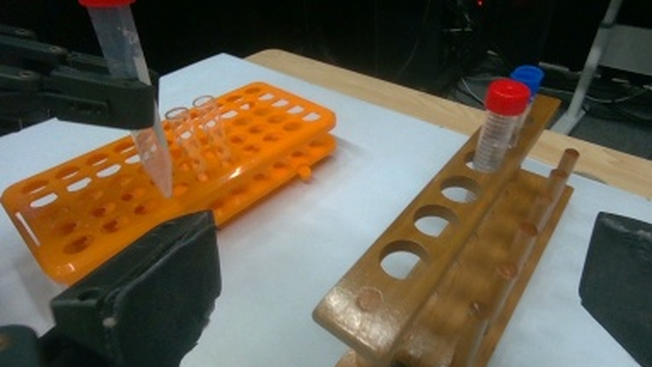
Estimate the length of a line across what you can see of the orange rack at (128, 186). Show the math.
Actual size ≈ 24.3 cm
Edge pixels: (27, 247), (325, 107)
Size in pixels = √((325 - 27)² + (247 - 107)²) = 329 px
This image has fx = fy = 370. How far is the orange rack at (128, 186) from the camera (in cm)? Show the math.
Distance = focal length × actual size / size in pixels = 370 × 24.3 / 329 = 27.3 cm
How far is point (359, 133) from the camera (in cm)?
40.6
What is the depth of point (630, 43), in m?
1.32
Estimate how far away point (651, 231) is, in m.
0.07
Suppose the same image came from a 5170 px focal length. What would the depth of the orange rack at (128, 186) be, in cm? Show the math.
Distance = focal length × actual size / size in pixels = 5170 × 24.3 / 329 = 381.9 cm
